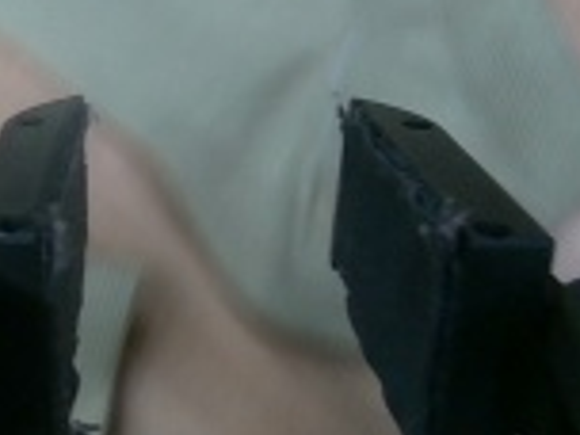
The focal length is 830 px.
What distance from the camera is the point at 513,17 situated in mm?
170

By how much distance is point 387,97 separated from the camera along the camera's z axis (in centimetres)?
16.5

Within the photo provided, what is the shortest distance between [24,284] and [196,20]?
10.4cm

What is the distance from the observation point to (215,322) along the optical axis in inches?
6.04

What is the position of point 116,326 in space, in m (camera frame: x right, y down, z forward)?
(-0.032, 0.020, 0.152)

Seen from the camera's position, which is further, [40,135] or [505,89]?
[505,89]

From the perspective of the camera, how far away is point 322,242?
0.158 meters

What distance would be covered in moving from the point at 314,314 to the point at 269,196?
0.91 inches

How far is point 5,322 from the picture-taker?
2.90 inches

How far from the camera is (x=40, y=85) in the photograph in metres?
0.161

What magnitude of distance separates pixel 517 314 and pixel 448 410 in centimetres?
1.2

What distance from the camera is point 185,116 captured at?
0.161 metres

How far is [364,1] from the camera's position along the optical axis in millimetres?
169

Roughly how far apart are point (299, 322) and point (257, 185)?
1.04 inches

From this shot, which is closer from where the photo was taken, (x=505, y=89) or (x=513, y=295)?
(x=513, y=295)

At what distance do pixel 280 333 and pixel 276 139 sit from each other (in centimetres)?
3.7

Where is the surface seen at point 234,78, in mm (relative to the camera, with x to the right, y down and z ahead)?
(-11, -28, 163)

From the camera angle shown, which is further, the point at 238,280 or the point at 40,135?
the point at 238,280

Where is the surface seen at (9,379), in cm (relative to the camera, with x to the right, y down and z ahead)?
(-2.6, 1.5, 7.5)

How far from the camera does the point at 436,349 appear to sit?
8.2cm

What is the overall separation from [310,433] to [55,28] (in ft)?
0.302
